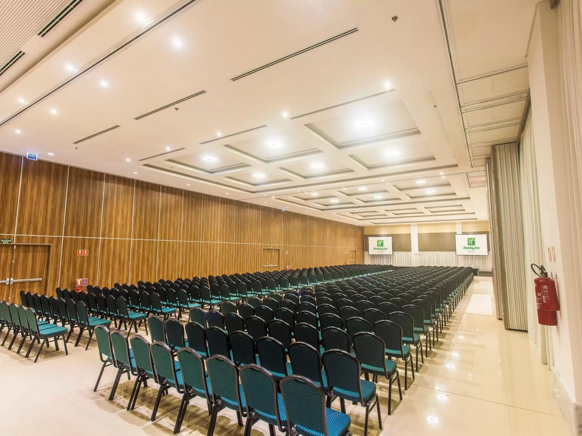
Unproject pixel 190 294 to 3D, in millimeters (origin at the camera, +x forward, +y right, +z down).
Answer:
(8696, -2954, 2260)

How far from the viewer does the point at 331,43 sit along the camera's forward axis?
4.11 m

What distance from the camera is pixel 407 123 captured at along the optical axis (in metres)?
7.48

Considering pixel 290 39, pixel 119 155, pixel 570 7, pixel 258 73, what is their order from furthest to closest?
pixel 119 155 > pixel 258 73 > pixel 290 39 > pixel 570 7

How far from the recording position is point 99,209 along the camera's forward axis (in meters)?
10.6

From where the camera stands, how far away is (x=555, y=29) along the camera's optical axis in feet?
11.0

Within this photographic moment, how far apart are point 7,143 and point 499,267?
13.6 meters

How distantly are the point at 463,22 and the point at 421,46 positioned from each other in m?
0.55

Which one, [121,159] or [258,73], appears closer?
[258,73]

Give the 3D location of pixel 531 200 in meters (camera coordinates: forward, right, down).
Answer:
(5.76, 4.55, -0.34)

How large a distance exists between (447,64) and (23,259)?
1179 centimetres

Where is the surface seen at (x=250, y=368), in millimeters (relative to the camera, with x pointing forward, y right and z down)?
(2545, -352, 1294)

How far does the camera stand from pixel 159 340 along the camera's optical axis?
4569mm

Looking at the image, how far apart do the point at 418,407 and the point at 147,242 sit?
11214 millimetres

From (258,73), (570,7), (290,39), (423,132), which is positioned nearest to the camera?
(570,7)

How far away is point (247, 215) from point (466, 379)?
14134 mm

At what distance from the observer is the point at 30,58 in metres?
4.56

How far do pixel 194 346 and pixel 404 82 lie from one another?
17.9 ft

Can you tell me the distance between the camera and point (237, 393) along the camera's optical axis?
107 inches

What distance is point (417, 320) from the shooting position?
218 inches

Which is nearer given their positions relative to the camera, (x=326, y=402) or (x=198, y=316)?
(x=326, y=402)

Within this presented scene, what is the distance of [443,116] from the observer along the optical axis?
6333 mm

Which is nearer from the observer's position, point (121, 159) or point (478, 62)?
point (478, 62)
